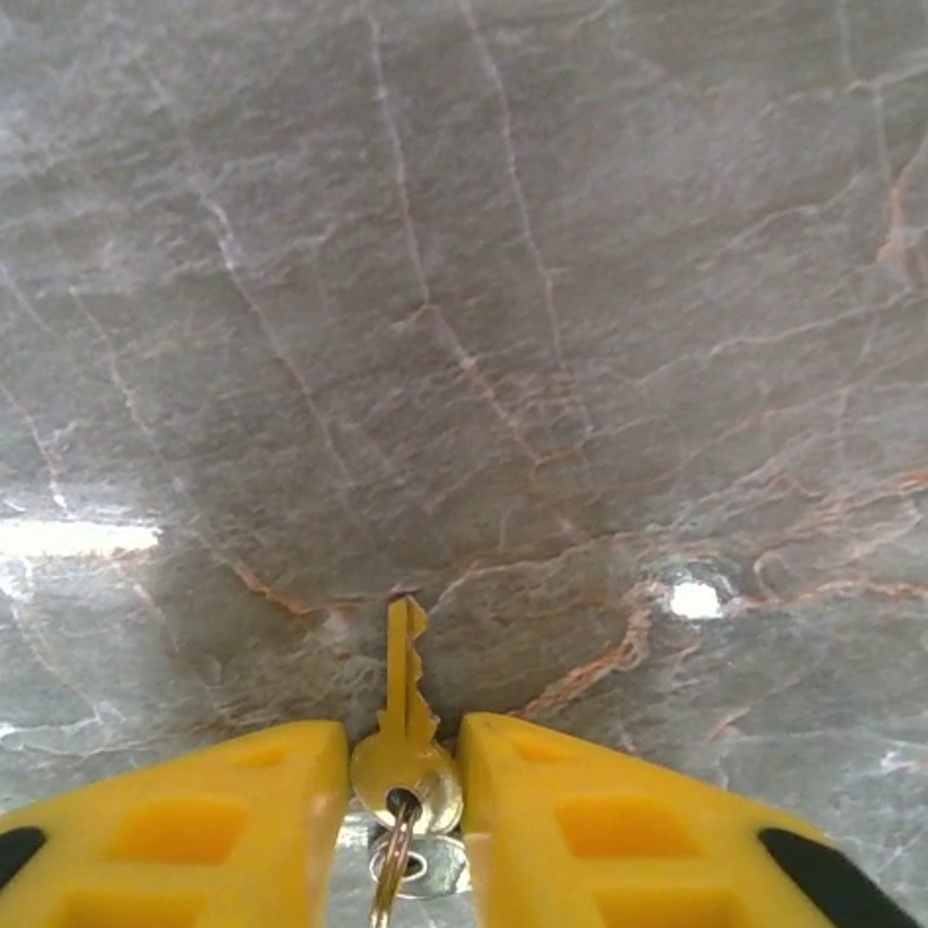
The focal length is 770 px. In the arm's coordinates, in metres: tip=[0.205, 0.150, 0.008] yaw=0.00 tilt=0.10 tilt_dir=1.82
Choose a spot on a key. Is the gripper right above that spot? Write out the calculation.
Key: pixel (404, 663)
Where the gripper would land: (400, 746)
Gap right in the picture ≈ 0.001 m
Gap up in the picture ≈ 0.014 m
Picture right, in the arm's axes = (cos(yaw), sin(yaw)) = (cos(0.00), sin(0.00)) = (1.000, 0.000)
Picture up, in the arm's axes = (-sin(yaw), cos(yaw)) = (0.000, 1.000)
Move = gap right × picture right + gap up × picture up = 0.001 × (1.000, 0.000) + 0.014 × (0.000, 1.000) = (0.001, 0.014) m
New position = tip + move = (0.205, 0.150) + (0.001, 0.014) = (0.206, 0.164) m
Length of the move = √(0.001² + 0.014²) = 0.014 m
Lined up (within 0.02 m)? 0.014 < 0.02, so yes
